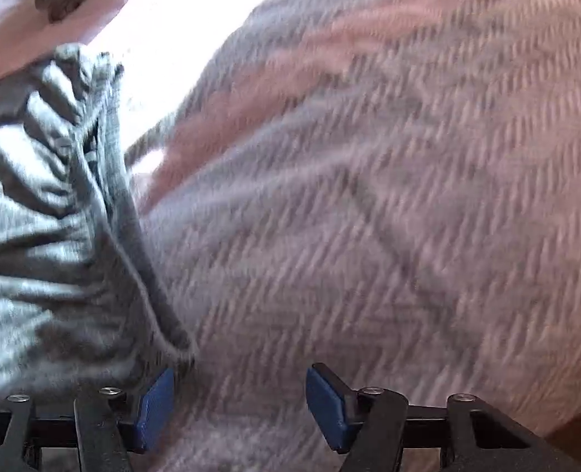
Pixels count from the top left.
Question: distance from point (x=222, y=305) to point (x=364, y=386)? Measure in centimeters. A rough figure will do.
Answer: roughly 8 centimeters

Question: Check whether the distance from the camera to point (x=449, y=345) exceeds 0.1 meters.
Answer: yes

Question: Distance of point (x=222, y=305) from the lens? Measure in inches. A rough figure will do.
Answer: roughly 8 inches

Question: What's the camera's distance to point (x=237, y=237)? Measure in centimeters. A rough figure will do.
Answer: roughly 22 centimeters

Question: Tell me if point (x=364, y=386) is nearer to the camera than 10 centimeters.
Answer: no

